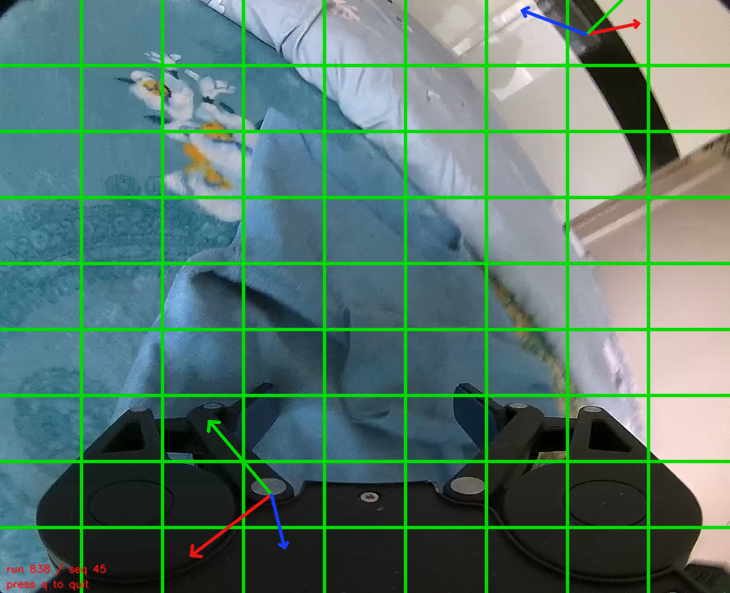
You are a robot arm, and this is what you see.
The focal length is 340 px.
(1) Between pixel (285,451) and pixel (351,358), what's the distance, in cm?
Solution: approx. 6.2 cm
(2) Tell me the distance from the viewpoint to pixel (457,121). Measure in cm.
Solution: approx. 47.4 cm
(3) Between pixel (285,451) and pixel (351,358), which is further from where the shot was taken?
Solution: pixel (351,358)
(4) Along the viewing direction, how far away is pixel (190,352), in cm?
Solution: approx. 12.9 cm
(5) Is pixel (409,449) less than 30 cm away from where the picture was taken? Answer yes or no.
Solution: yes
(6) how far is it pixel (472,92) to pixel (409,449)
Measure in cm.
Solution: approx. 97.0 cm
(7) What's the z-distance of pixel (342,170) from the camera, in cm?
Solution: approx. 25.4 cm
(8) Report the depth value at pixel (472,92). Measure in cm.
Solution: approx. 81.0 cm
